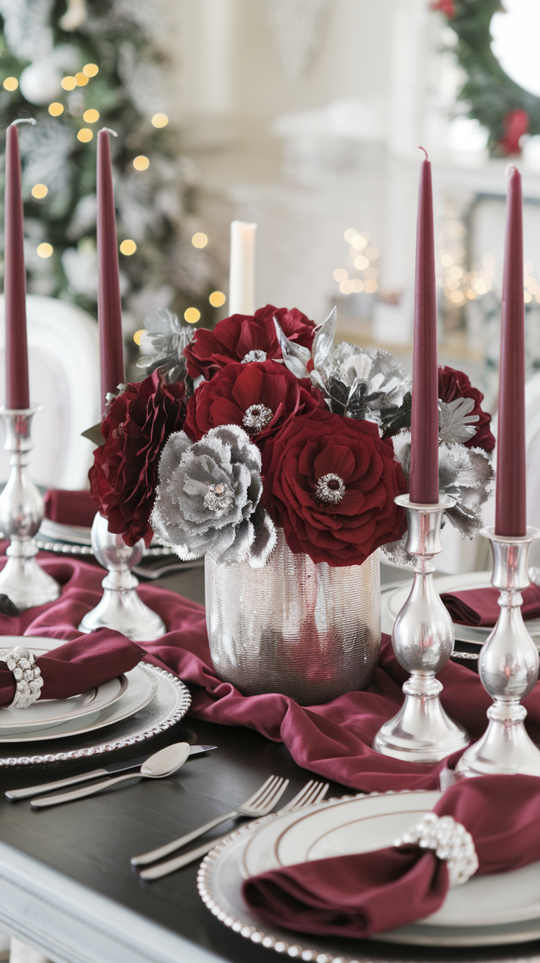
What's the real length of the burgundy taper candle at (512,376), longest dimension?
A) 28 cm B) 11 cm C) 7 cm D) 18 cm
A
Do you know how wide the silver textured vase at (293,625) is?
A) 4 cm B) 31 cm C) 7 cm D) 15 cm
D
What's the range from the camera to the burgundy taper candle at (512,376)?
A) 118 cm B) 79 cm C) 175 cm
A
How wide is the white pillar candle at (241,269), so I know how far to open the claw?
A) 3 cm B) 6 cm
A
